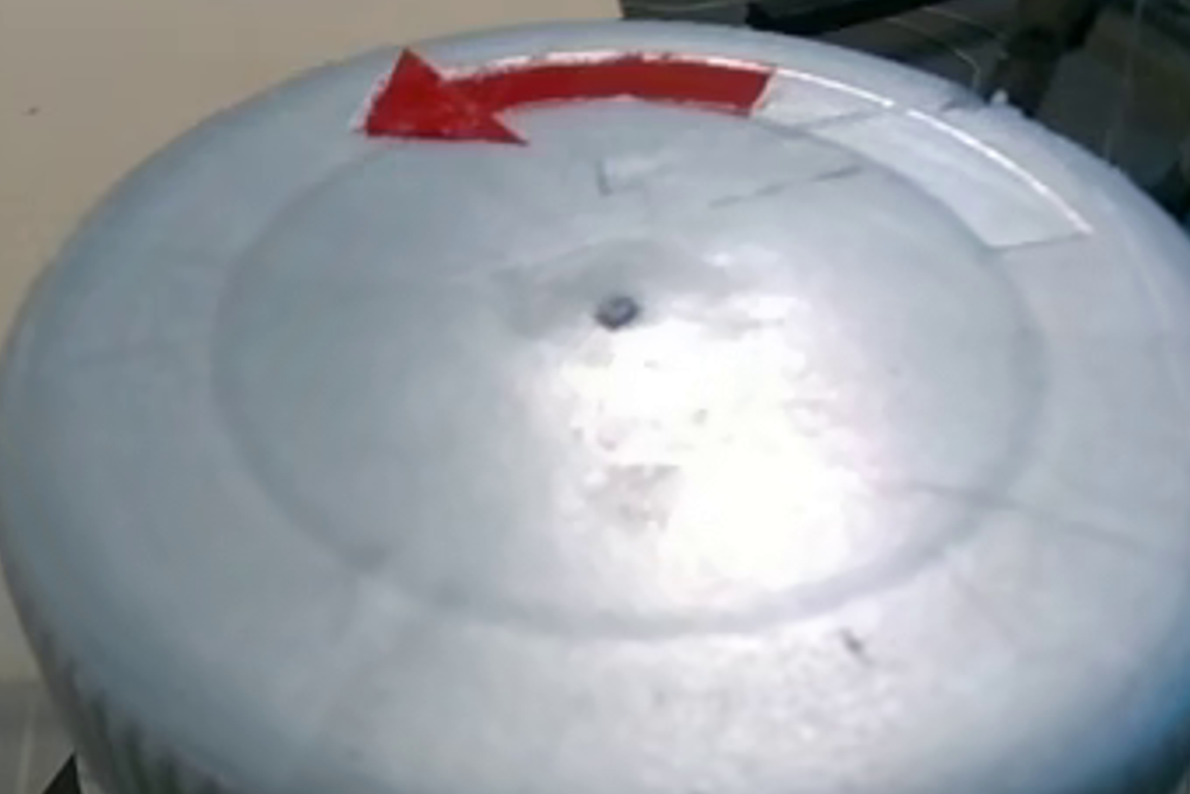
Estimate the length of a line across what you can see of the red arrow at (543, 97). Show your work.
Actual size: about 2.3 cm
Edges: (376, 97), (761, 97)
Size in the image = 761 - 376 = 385 px
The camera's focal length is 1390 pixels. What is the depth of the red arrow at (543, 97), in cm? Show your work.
Distance from the camera = focal length * actual size / size in the image = 1390 * 2.3 / 385 = 8.3 cm
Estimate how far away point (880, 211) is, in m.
0.073
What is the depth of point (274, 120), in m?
0.080
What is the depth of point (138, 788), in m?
0.061
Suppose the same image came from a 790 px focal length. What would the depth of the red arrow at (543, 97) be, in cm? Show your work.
Distance from the camera = focal length * actual size / size in the image = 790 * 2.3 / 385 = 4.7 cm
